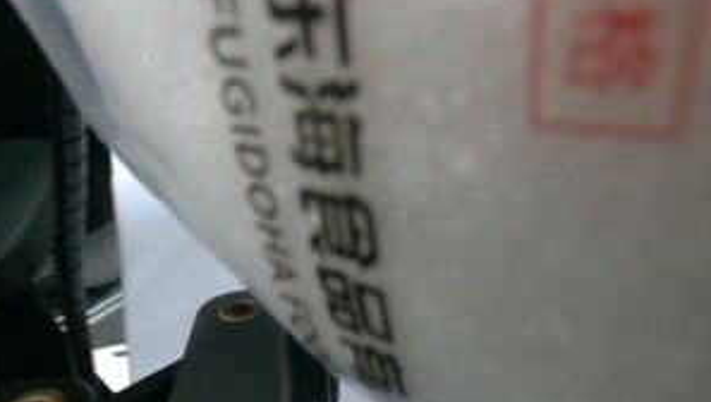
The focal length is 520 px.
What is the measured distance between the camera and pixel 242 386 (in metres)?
0.07

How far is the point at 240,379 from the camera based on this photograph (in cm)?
7.4

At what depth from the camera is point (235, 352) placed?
79 millimetres

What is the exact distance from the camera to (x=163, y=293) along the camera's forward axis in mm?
281

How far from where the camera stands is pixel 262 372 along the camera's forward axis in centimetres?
7.5

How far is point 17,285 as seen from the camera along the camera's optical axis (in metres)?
0.23

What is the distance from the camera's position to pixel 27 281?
0.23 m

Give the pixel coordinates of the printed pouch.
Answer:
[590,211]

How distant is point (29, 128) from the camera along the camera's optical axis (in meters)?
0.27

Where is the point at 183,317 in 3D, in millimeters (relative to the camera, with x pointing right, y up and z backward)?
(-86, -58, -265)

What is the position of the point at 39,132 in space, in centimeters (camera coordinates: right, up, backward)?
(-16.3, 3.5, -27.4)
